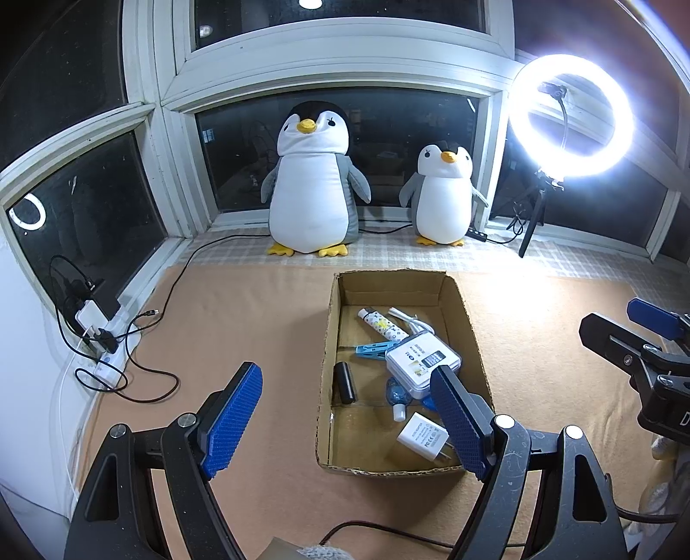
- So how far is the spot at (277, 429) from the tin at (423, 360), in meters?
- It comes to 0.190 m.
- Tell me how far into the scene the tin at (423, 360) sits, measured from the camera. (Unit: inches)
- Estimated at 11.4 in.
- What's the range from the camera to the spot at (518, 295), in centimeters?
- The spot at (518, 295) sits about 42.0 cm away.
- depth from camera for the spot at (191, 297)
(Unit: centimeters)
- 45.1 cm, roughly.
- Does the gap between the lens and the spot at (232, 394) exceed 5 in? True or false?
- False.
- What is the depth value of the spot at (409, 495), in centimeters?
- About 21.8 cm.
